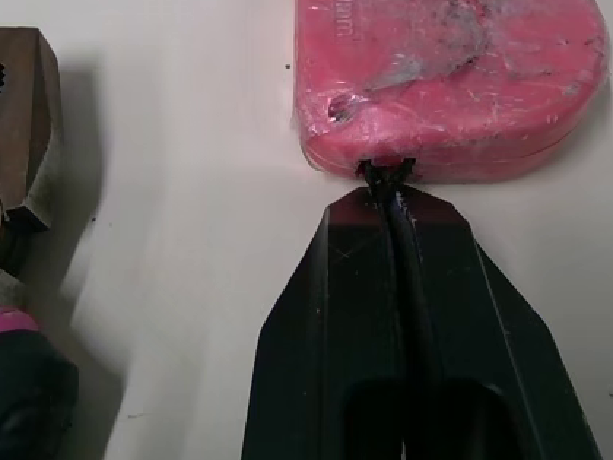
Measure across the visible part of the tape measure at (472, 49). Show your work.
Physical size ≈ 5.6 cm
Opposite edges: (294, 49), (609, 49)
Size in pixels = 609 − 294 = 315 px
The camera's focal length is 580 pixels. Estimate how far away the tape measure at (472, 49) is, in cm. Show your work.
Distance = focal length × physical size / size in pixels = 580 × 5.6 / 315 = 10.3 cm
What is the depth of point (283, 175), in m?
0.10
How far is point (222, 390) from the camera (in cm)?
8.4
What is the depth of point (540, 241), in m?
0.09
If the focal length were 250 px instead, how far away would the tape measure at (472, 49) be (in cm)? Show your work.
Distance = focal length × physical size / size in pixels = 250 × 5.6 / 315 = 4.4 cm
